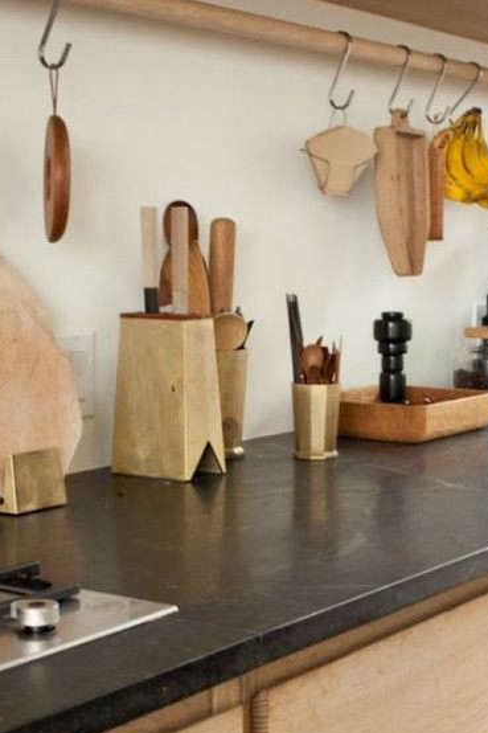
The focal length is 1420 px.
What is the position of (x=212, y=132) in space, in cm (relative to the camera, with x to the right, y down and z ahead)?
(-4, -31, 196)

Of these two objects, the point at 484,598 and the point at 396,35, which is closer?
the point at 484,598

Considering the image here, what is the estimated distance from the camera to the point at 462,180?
7.60 ft

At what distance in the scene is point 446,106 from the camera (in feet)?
8.16

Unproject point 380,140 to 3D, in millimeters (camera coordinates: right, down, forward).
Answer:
(201, -331, 2113)

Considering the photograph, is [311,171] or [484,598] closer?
[484,598]

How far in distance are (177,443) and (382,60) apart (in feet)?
2.59

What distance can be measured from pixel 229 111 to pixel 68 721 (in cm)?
126

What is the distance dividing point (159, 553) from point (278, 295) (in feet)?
2.85

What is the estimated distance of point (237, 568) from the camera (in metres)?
1.24

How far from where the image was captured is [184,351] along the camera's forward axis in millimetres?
1637

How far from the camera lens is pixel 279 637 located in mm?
1045

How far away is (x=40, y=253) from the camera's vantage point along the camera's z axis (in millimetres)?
1708

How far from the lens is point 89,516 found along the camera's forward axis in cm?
147

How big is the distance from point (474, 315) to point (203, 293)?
909 millimetres

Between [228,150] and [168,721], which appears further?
[228,150]

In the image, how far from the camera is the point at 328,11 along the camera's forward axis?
7.11ft

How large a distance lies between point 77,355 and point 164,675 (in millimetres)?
859

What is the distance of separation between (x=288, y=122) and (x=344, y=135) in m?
0.08

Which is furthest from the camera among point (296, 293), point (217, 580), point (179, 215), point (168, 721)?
point (296, 293)

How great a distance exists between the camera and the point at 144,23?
1827 mm

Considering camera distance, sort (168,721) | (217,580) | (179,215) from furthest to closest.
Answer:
1. (179,215)
2. (217,580)
3. (168,721)

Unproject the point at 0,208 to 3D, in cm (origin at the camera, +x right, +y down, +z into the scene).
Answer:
(-27, -18, 165)
